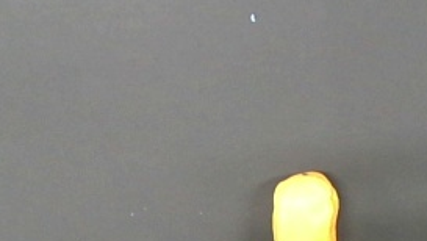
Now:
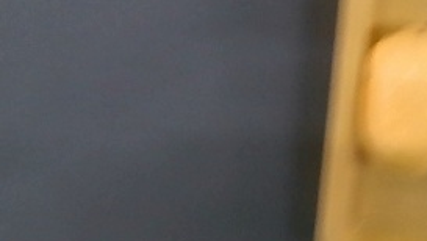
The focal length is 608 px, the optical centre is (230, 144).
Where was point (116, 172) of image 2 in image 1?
[386, 168]
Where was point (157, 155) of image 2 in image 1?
[415, 151]
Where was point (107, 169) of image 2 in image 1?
[379, 166]
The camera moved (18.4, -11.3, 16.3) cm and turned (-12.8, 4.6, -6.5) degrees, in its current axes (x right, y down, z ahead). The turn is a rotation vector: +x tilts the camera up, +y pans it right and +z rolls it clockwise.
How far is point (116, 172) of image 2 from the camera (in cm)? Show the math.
Match in image 1: (386, 168)
Lens distortion: small
Corrected for the turn = (386, 168) rotated by (12.8, -4.6, 6.5) degrees = (341, 47)
Disparity in x = 341 - 116 = 225 px
Pixels from centre = 341 - 230 = 111 px
Depth = (focal length × move right - pixels from centre × move ahead) / disparity = (608 × 18.4 - 111 × 16.3) / 225 = (11187.2 - 1809.3) / 225 = 9377.9 / 225 = 41.7 cm
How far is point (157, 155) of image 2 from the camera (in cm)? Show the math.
Match in image 1: (415, 151)
Lens distortion: small
Corrected for the turn = (415, 151) rotated by (12.8, -4.6, 6.5) degrees = (371, 33)
Disparity in x = 371 - 157 = 214 px
Pixels from centre = 371 - 230 = 141 px
Depth = (focal length × move right - pixels from centre × move ahead) / disparity = (608 × 18.4 - 141 × 16.3) / 214 = (11187.2 - 2298.3) / 214 = 8888.9 / 214 = 41.5 cm
